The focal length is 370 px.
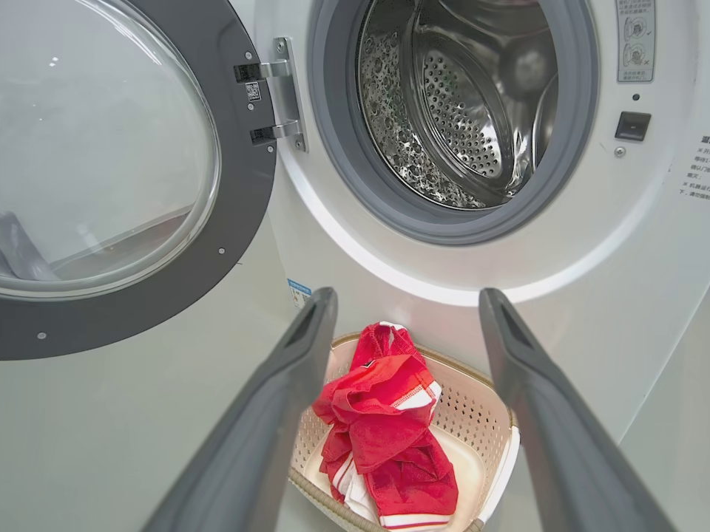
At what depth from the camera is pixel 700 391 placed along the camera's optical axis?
0.51m

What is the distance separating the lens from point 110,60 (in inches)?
13.28

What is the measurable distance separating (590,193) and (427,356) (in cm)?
28.8

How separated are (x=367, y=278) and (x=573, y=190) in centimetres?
28.9

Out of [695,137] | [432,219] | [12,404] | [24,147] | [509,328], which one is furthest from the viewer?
[12,404]

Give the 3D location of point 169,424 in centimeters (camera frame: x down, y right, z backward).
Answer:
(25.9, -30.2, -59.6)

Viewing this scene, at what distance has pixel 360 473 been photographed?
15.20 inches

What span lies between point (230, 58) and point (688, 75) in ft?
1.37

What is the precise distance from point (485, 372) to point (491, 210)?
0.697 feet

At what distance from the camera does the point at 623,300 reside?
305mm

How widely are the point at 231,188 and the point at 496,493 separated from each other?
1.441 feet

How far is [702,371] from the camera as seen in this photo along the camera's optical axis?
541mm

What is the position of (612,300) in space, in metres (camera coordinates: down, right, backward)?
(0.031, 0.241, -0.312)

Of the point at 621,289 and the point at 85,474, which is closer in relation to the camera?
the point at 621,289

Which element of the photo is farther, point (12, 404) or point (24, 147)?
point (12, 404)

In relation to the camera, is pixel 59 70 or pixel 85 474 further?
pixel 85 474

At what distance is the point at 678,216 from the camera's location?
0.25 meters

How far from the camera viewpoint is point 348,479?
41.1cm

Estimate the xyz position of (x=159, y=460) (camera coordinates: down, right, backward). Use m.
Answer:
(0.291, -0.293, -0.541)

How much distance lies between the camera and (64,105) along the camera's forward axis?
1.072ft

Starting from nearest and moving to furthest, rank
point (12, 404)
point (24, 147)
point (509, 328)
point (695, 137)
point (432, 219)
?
point (509, 328) < point (695, 137) < point (24, 147) < point (432, 219) < point (12, 404)

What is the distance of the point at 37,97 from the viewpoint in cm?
31.3

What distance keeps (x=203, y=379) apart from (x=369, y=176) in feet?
1.57
